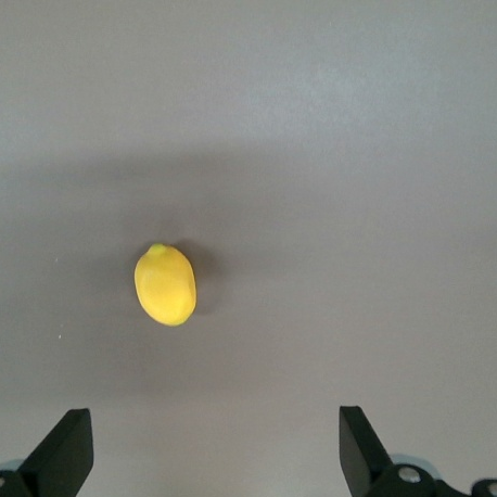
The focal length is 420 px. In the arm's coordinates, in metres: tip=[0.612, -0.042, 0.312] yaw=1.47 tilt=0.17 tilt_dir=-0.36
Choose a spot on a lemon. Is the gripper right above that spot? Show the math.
Lemon: pixel (165, 279)
Going straight down, the gripper lands at: (243, 235)
Offset right in the picture ~ -0.079 m
Offset up in the picture ~ -0.034 m
Picture right, in the arm's axes = (cos(yaw), sin(yaw)) = (cos(1.47), sin(1.47)) = (0.101, 0.995)
Picture up, in the arm's axes = (-sin(yaw), cos(yaw)) = (-0.995, 0.101)
Move = offset right * picture right + offset up * picture up = -0.079 * (0.101, 0.995) + (-0.034) * (-0.995, 0.101) = (0.026, -0.082) m
Goal = tip + move = (0.612, -0.042) + (0.026, -0.082) = (0.638, -0.124) m
Length of the move = sqrt(0.026**2 + (-0.082)**2) = 0.086 m
Lined up (within 0.02 m)? 0.086 >= 0.02, so no
